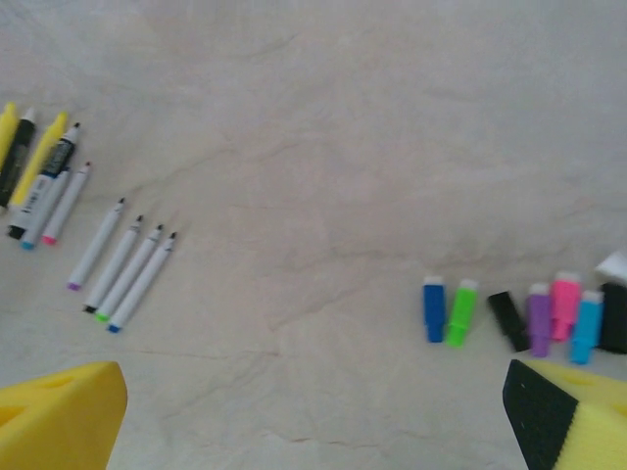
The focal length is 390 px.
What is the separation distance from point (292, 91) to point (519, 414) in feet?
1.084

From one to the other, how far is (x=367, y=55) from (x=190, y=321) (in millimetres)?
282

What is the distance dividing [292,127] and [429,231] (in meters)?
0.152

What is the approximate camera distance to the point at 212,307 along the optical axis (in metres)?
0.283

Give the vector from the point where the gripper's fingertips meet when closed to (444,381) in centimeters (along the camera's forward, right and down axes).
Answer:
(13.6, 7.9, 5.2)

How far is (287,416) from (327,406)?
0.026 meters

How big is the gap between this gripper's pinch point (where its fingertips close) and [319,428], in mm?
162

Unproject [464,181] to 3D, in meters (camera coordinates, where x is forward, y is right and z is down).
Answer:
(0.281, 0.114, -0.040)

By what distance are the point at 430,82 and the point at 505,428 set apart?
265mm

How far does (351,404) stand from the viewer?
0.769 ft

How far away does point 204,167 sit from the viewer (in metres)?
0.343

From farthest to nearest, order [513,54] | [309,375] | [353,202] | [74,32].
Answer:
1. [74,32]
2. [513,54]
3. [353,202]
4. [309,375]

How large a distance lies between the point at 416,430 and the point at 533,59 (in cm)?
30.2

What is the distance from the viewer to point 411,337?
243 mm

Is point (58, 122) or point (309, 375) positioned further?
point (58, 122)

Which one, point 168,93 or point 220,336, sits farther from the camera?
point 168,93

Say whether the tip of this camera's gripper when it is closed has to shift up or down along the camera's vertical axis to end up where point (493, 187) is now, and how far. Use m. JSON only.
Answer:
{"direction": "up", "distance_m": 0.070}

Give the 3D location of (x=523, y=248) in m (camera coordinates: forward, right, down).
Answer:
(0.252, 0.141, 0.008)

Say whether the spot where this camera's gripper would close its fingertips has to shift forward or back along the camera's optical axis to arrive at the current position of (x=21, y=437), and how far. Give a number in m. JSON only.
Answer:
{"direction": "back", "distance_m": 0.031}

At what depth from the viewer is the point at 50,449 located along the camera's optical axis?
0.068 m

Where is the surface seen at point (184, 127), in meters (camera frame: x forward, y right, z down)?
(0.371, -0.120, -0.105)

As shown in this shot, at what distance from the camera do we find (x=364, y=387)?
9.33 inches

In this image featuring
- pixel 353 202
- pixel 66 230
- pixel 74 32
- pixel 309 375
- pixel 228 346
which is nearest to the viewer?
pixel 309 375

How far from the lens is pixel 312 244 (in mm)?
287

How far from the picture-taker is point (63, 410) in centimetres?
7.1

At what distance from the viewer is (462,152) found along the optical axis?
0.959 feet
